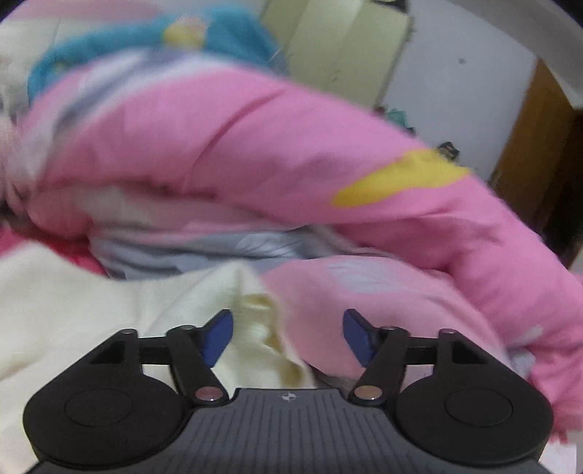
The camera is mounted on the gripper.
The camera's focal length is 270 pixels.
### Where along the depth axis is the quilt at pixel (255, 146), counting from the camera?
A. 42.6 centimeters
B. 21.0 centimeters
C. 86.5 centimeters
B.

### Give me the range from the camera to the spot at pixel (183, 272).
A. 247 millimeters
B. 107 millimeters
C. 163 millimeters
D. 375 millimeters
A.

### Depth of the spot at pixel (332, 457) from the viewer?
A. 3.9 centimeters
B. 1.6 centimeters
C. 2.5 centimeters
A.

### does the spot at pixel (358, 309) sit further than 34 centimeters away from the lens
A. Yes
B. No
B.

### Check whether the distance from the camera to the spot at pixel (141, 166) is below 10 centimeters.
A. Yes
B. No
B.

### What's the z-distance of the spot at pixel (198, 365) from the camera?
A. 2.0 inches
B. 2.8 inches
B.

